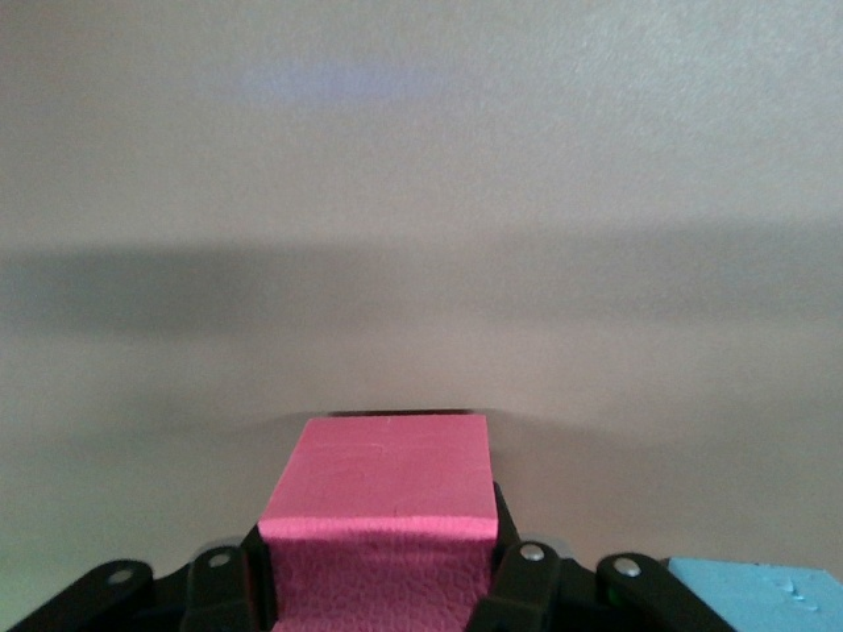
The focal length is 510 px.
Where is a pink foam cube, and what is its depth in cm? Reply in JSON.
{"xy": [378, 520], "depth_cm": 11.6}
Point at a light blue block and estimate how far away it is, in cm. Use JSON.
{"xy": [759, 598], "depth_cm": 17.9}
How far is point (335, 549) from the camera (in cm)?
11.7
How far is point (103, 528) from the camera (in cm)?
21.1
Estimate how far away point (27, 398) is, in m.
0.19
